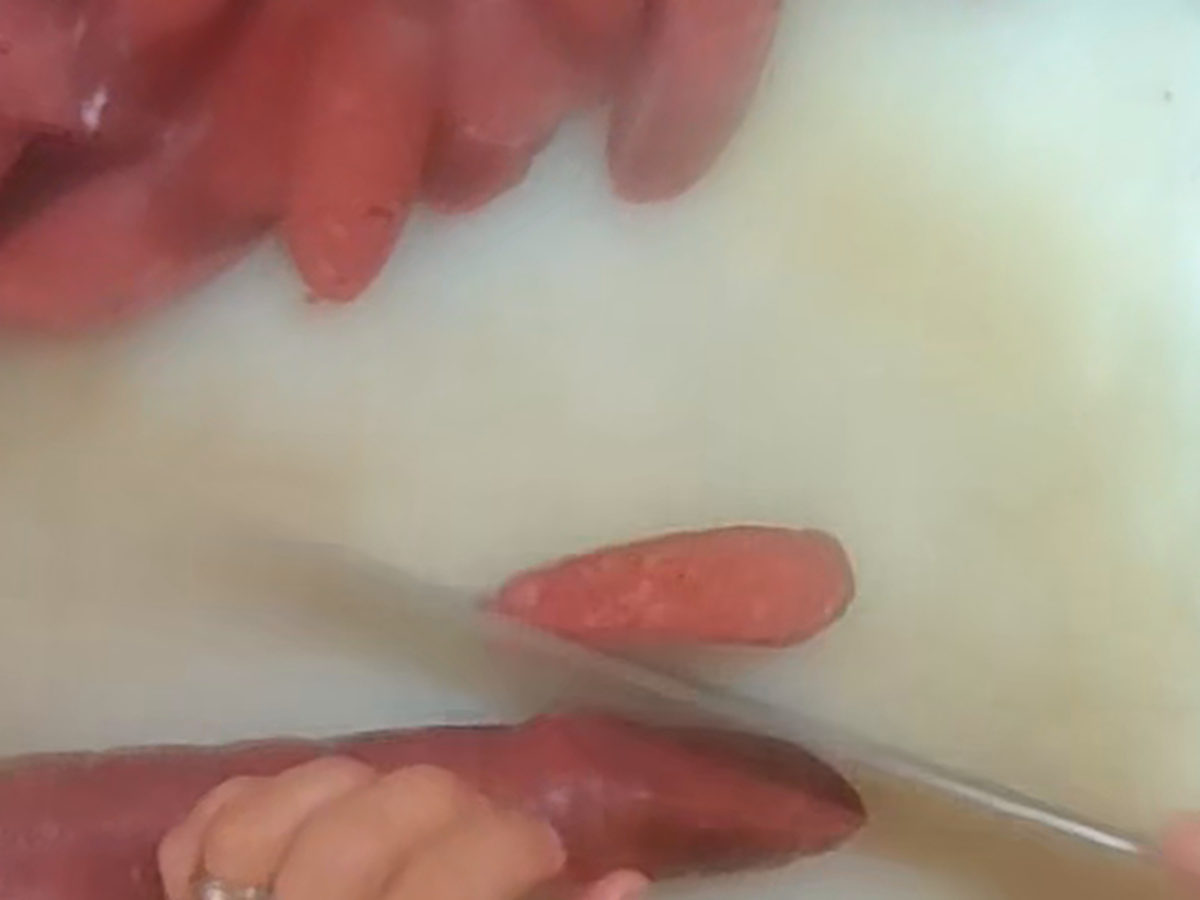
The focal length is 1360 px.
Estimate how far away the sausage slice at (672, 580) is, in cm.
33.4
